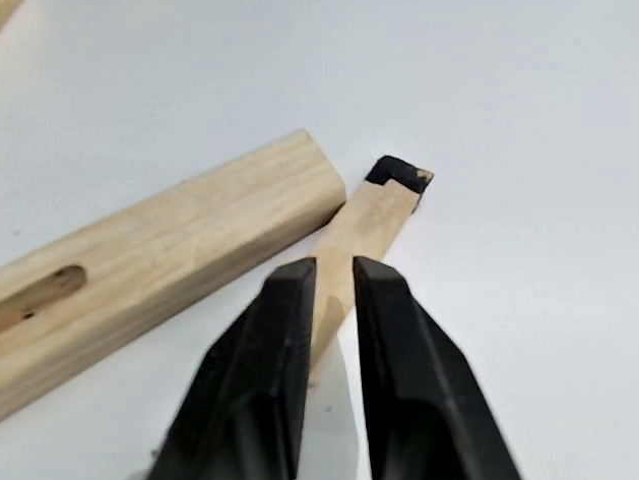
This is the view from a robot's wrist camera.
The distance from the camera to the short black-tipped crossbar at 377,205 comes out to 14 centimeters.
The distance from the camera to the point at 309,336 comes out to 8 centimeters.
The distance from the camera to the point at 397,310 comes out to 7 centimeters.
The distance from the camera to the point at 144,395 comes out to 10 centimeters.
